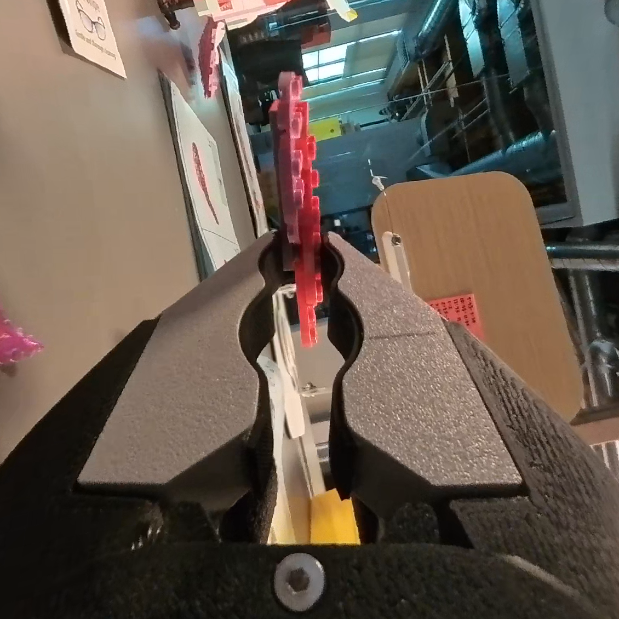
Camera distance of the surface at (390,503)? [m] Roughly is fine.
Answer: 0.07 m.
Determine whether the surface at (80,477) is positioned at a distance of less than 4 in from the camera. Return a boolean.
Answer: True
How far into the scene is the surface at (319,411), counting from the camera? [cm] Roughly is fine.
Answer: 459 cm.
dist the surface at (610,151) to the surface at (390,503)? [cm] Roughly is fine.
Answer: 342 cm.
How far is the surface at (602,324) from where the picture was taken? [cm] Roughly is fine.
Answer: 345 cm.
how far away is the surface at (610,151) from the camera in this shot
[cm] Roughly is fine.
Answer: 273 cm.
